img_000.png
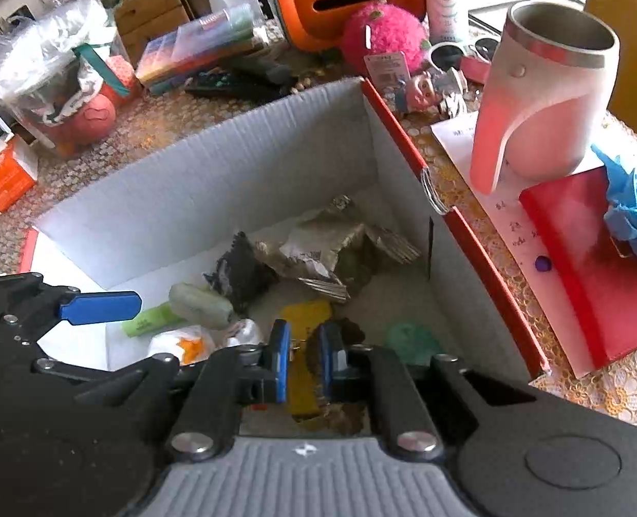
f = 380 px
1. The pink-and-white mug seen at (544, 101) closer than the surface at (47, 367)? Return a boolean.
false
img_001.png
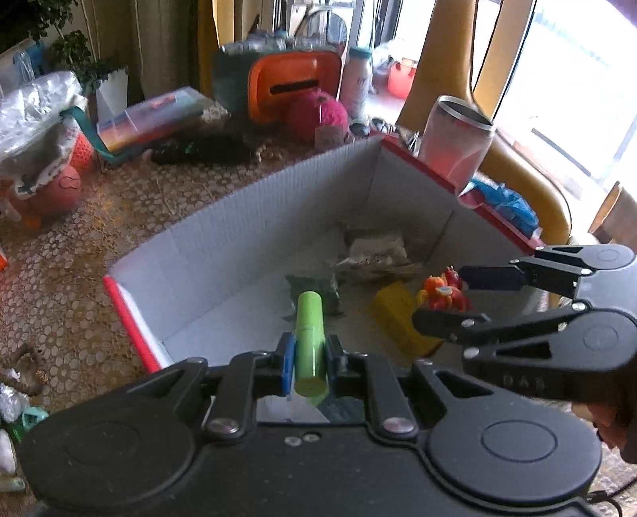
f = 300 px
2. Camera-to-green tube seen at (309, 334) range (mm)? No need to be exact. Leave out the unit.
139
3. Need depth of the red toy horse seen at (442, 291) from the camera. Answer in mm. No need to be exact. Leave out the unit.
185
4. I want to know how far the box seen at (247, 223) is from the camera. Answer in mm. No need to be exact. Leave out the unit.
224
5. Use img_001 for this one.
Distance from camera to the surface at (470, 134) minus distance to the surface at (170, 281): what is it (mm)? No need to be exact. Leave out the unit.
92
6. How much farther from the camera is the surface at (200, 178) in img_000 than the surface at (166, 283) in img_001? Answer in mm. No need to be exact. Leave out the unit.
63
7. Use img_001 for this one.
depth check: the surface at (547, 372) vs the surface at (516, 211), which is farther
surface at (516, 211)
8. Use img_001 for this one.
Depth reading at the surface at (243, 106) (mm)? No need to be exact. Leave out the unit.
397
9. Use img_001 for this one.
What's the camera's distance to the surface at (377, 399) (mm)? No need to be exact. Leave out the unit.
69
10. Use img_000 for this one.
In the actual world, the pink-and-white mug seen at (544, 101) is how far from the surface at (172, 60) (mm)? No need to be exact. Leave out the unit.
480
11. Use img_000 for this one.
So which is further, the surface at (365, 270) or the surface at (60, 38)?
surface at (60, 38)
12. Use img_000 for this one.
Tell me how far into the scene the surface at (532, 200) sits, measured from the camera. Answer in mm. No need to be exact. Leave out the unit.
253
